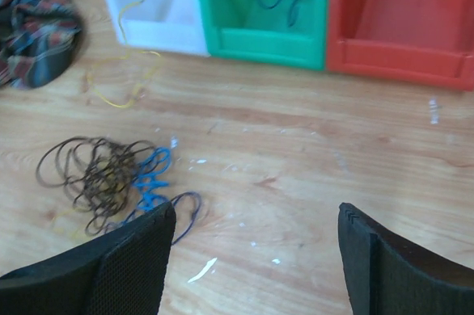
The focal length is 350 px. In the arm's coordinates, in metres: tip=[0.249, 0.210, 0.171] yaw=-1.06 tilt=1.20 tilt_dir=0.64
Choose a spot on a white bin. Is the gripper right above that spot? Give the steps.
White bin: pixel (177, 32)
Where the gripper would land: (323, 245)
Offset right in the image ≈ -0.131 m
Offset up in the image ≈ 0.212 m
Image right, in the arm's axes = (cos(yaw), sin(yaw)) = (cos(-1.06), sin(-1.06)) = (0.489, -0.872)
Image up, in the arm's axes = (-sin(yaw), cos(yaw)) = (0.872, 0.489)
Move = offset right · image right + offset up · image up = -0.131 · (0.489, -0.872) + 0.212 · (0.872, 0.489) = (0.121, 0.218) m
New position = tip + move = (0.249, 0.210) + (0.121, 0.218) = (0.370, 0.428) m
Distance to move = √(0.121² + 0.218²) = 0.249 m
Lined up (within 0.02 m)? 0.249 ≥ 0.02, so no
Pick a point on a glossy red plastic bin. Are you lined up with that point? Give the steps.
Glossy red plastic bin: pixel (416, 23)
Where the gripper would land: (323, 245)
Offset right in the image ≈ 0.096 m
Offset up in the image ≈ 0.195 m
Image right, in the arm's axes = (cos(yaw), sin(yaw)) = (cos(-1.06), sin(-1.06)) = (0.489, -0.872)
Image up, in the arm's axes = (-sin(yaw), cos(yaw)) = (0.872, 0.489)
Move = offset right · image right + offset up · image up = 0.096 · (0.489, -0.872) + 0.195 · (0.872, 0.489) = (0.217, 0.012) m
New position = tip + move = (0.249, 0.210) + (0.217, 0.012) = (0.466, 0.222) m
Distance to move = √(0.217² + 0.012²) = 0.217 m
Lined up (within 0.02 m)? 0.217 ≥ 0.02, so no
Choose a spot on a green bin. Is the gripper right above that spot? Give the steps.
Green bin: pixel (277, 35)
Where the gripper would land: (323, 245)
Offset right in the image ≈ -0.024 m
Offset up in the image ≈ 0.178 m
Image right, in the arm's axes = (cos(yaw), sin(yaw)) = (cos(-1.06), sin(-1.06)) = (0.489, -0.872)
Image up, in the arm's axes = (-sin(yaw), cos(yaw)) = (0.872, 0.489)
Move = offset right · image right + offset up · image up = -0.024 · (0.489, -0.872) + 0.178 · (0.872, 0.489) = (0.143, 0.108) m
New position = tip + move = (0.249, 0.210) + (0.143, 0.108) = (0.392, 0.318) m
Distance to move = √(0.143² + 0.108²) = 0.179 m
Lined up (within 0.02 m)? 0.179 ≥ 0.02, so no
